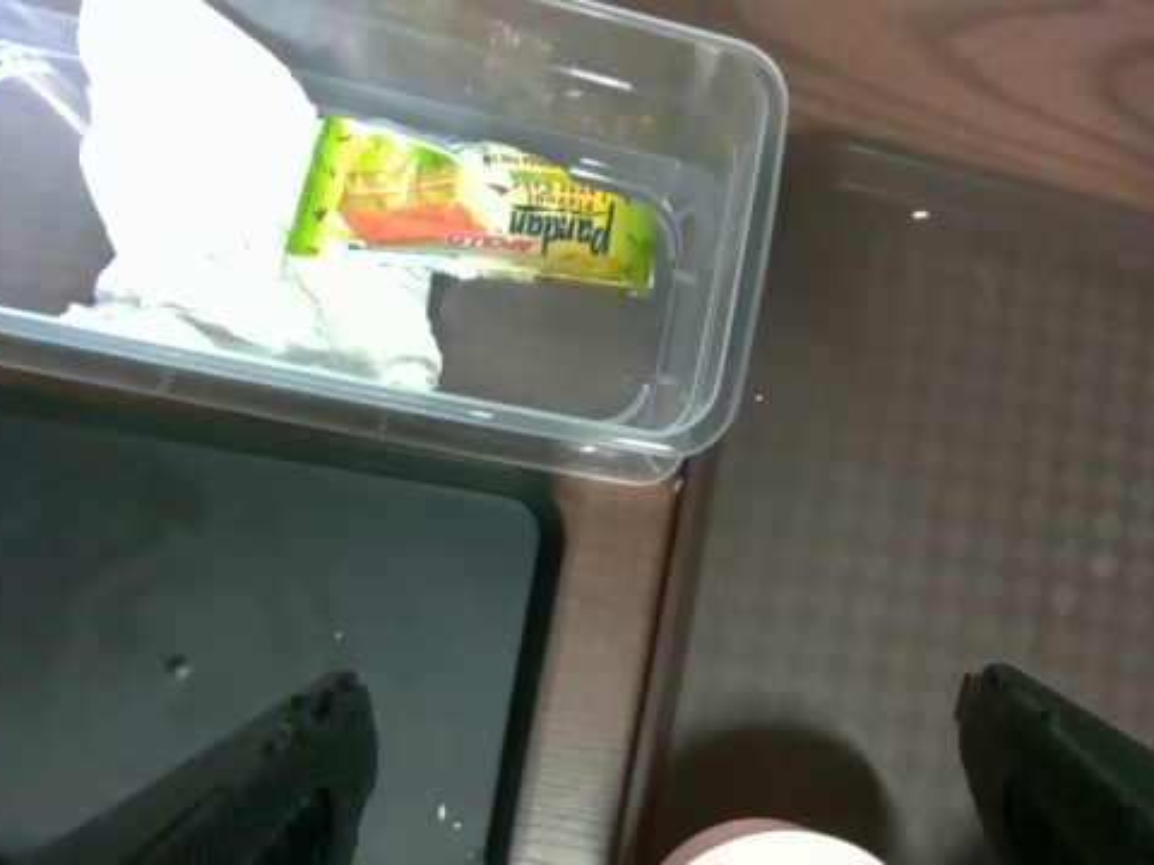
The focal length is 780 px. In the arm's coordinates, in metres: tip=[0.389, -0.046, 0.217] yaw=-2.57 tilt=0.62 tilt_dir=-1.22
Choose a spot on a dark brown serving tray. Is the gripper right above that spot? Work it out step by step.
Dark brown serving tray: at (953, 496)
Spot straight below the gripper: (570, 599)
Gap right in the image ~ 0.165 m
Gap up in the image ~ 0.045 m
Image right, in the arm's axes = (cos(yaw), sin(yaw)) = (cos(-2.57), sin(-2.57)) = (-0.841, -0.541)
Image up, in the arm's axes = (-sin(yaw), cos(yaw)) = (0.541, -0.841)
Move = gap right * image right + gap up * image up = 0.165 * (-0.841, -0.541) + 0.045 * (0.541, -0.841) = (-0.114, -0.127) m
New position = tip + move = (0.389, -0.046) + (-0.114, -0.127) = (0.275, -0.173) m
Distance to move = sqrt((-0.114)**2 + (-0.127)**2) = 0.171 m
Lined up (within 0.02 m)? 0.171 >= 0.02, so no
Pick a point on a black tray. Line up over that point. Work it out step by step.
Black tray: at (157, 563)
Spot straight below the gripper: (570, 599)
Gap right in the image ~ -0.158 m
Gap up in the image ~ 0.013 m
Image right, in the arm's axes = (cos(yaw), sin(yaw)) = (cos(-2.57), sin(-2.57)) = (-0.841, -0.541)
Image up, in the arm's axes = (-sin(yaw), cos(yaw)) = (0.541, -0.841)
Move = gap right * image right + gap up * image up = -0.158 * (-0.841, -0.541) + 0.013 * (0.541, -0.841) = (0.140, 0.075) m
New position = tip + move = (0.389, -0.046) + (0.140, 0.075) = (0.529, 0.029) m
Distance to move = sqrt(0.140**2 + 0.075**2) = 0.159 m
Lined up before moving (within 0.02 m)? 0.159 >= 0.02, so no
